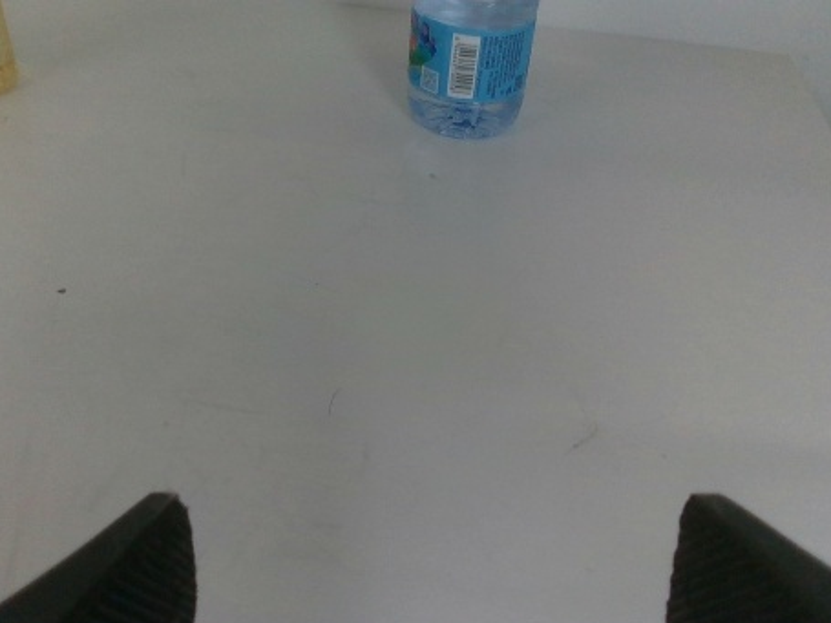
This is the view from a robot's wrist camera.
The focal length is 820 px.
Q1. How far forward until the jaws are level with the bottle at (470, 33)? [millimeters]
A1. ~356 millimeters

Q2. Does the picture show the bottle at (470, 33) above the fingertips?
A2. yes

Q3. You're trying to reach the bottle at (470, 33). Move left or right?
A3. right

